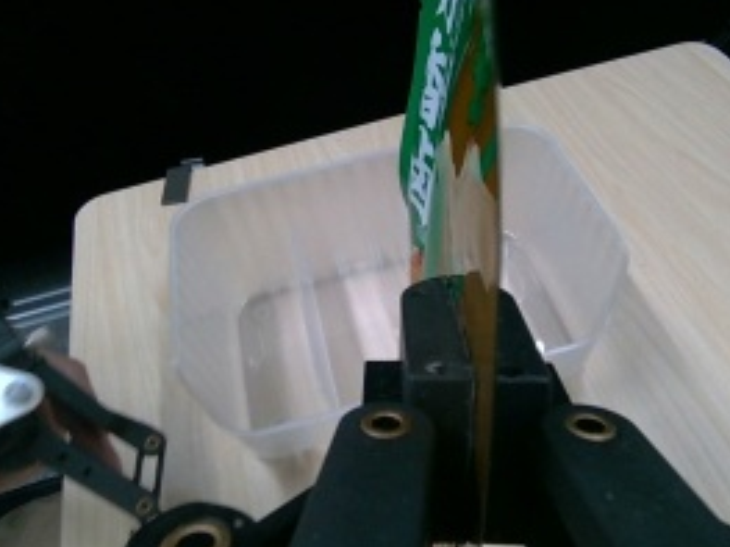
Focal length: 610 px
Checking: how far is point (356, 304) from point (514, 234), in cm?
12.6
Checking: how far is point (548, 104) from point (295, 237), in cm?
27.9
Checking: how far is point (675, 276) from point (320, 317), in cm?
24.4
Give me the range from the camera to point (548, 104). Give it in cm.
53.6
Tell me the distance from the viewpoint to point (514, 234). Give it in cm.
43.5
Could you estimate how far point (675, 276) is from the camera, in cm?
40.2
